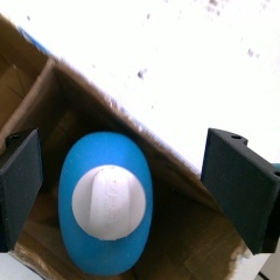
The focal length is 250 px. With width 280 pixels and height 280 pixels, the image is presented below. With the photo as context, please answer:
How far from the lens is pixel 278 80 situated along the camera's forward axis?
0.347 m

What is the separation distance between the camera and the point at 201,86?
0.328 m

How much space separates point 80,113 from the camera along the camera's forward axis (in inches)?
10.22

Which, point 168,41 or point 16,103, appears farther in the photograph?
point 168,41

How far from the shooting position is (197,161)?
0.320 metres

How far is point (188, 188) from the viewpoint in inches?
7.62

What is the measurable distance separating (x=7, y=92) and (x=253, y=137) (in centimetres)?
30.3

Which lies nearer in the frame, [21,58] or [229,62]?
[21,58]

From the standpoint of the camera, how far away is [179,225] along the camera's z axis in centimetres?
23.3

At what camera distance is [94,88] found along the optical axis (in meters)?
0.142

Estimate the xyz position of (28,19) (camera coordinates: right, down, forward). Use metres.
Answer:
(-0.137, -0.150, 0.295)

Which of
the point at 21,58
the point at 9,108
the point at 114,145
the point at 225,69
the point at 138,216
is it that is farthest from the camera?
the point at 225,69

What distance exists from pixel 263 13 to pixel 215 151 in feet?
1.057

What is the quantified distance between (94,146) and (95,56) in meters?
0.206

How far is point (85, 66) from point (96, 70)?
14mm

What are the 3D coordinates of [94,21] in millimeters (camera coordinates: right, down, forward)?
(-58, -147, 309)

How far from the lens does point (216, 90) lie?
13.04 inches
